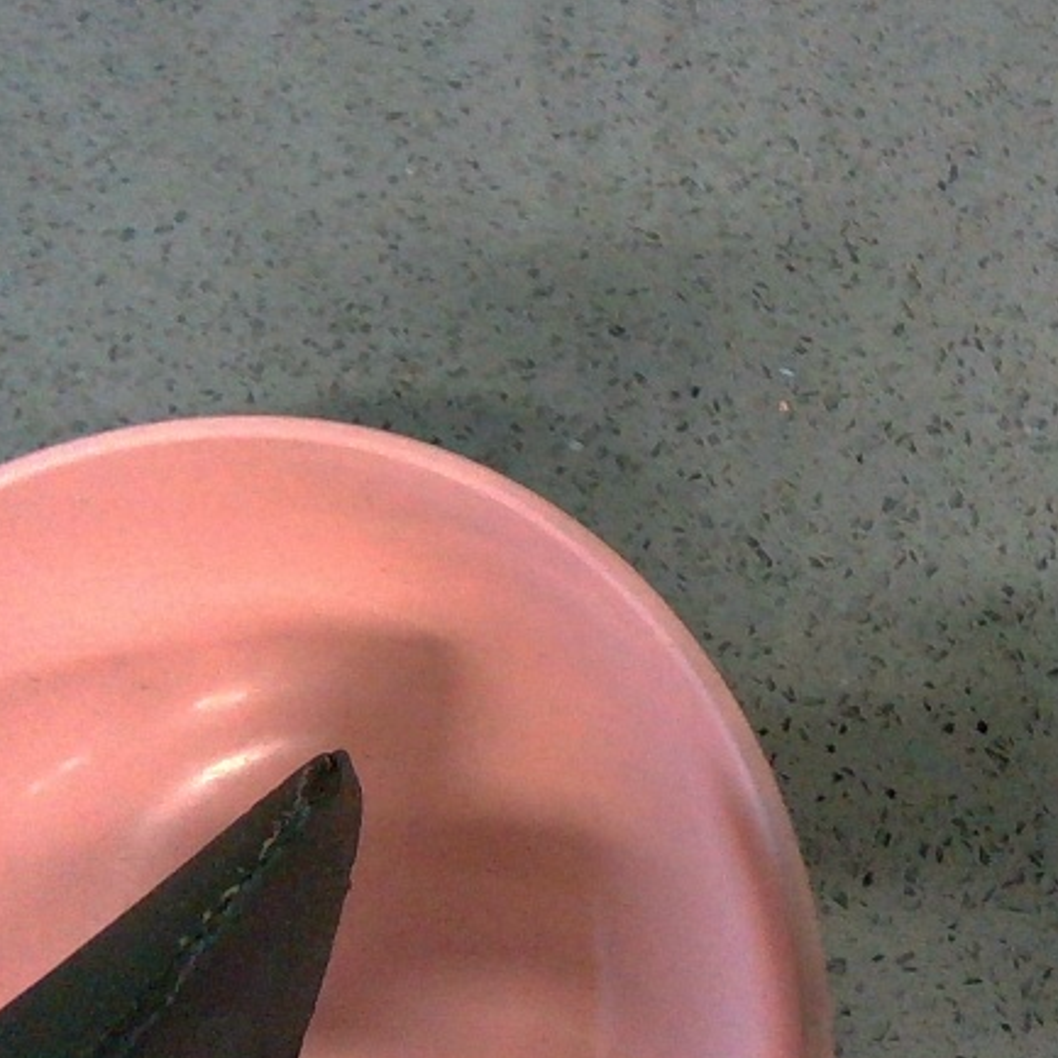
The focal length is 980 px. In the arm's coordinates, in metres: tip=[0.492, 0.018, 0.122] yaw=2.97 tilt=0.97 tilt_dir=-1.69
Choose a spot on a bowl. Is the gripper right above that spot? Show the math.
Bowl: pixel (118, 629)
Where the gripper would land: (720, 772)
Offset right in the image ≈ -0.085 m
Offset up in the image ≈ 0.026 m
Image right, in the arm's axes = (cos(yaw), sin(yaw)) = (cos(2.97), sin(2.97)) = (-0.985, 0.171)
Image up, in the arm's axes = (-sin(yaw), cos(yaw)) = (-0.171, -0.985)
Move = offset right · image right + offset up · image up = -0.085 · (-0.985, 0.171) + 0.026 · (-0.171, -0.985) = (0.079, -0.040) m
New position = tip + move = (0.492, 0.018) + (0.079, -0.040) = (0.571, -0.022) m
Distance to move = √(0.079² + (-0.040)²) = 0.089 m
Lined up (within 0.02 m)? 0.089 ≥ 0.02, so no
